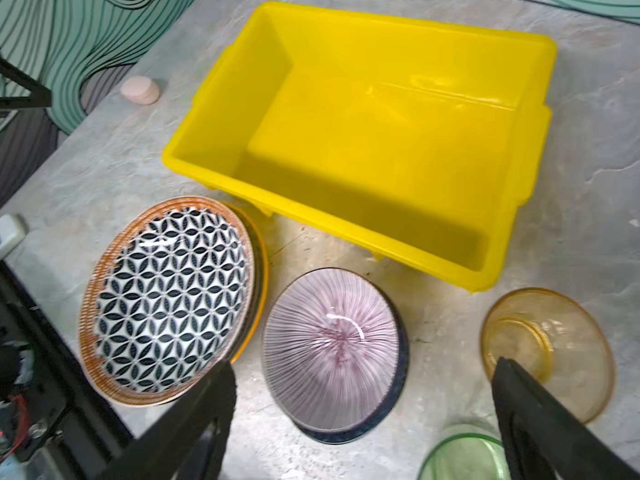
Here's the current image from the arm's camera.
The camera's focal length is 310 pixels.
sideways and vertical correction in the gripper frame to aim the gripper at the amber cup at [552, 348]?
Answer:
7.0 inches to the right / 6.1 inches down
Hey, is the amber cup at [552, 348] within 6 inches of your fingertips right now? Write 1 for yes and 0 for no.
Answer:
0
